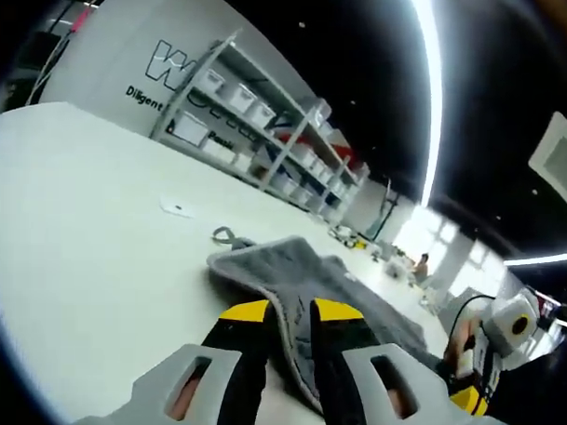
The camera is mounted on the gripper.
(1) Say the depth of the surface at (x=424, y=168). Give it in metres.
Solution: Approximately 3.48 metres.
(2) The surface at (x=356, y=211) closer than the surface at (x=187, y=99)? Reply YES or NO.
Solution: NO.
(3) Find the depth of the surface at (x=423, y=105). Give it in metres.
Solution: Approximately 1.96 metres.
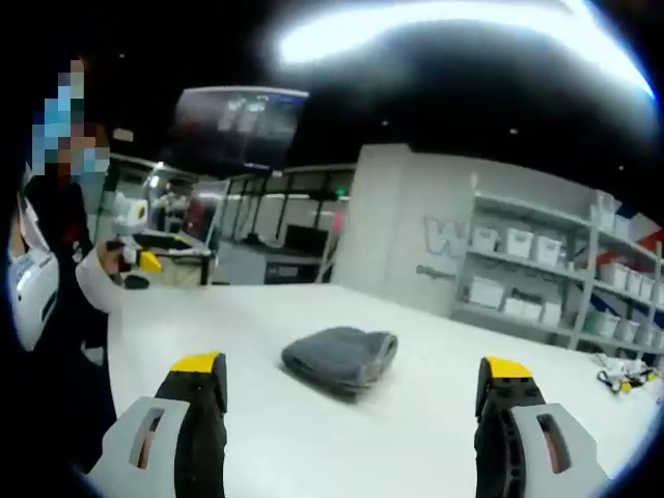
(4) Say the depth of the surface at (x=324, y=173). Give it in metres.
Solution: Approximately 4.15 metres.
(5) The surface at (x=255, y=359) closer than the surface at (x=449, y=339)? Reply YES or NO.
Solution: YES.
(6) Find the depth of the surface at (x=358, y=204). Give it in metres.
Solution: Approximately 2.95 metres.
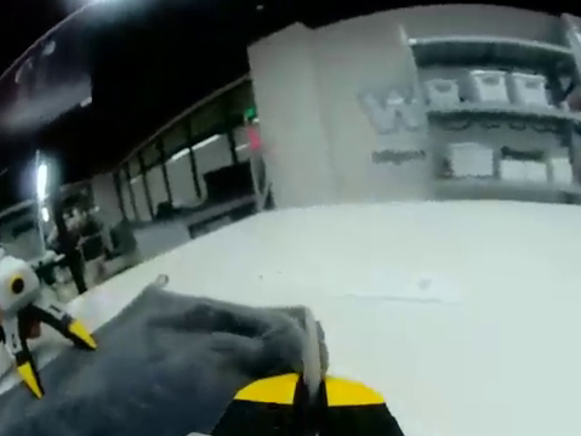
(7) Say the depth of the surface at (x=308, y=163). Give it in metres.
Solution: Approximately 2.59 metres.
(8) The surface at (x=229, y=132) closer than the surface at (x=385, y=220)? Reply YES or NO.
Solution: NO.
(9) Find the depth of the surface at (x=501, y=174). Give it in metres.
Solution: Approximately 1.51 metres.
